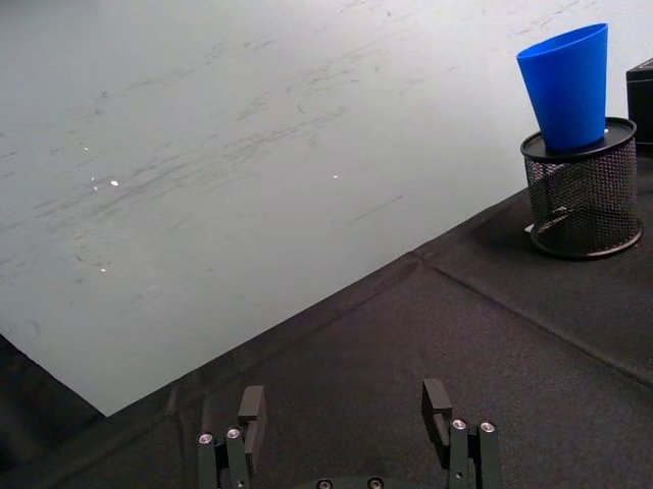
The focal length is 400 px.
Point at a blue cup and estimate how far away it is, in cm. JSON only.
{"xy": [563, 68], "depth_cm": 29.5}
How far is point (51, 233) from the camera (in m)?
0.600
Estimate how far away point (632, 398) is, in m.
0.234
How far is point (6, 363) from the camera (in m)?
0.586
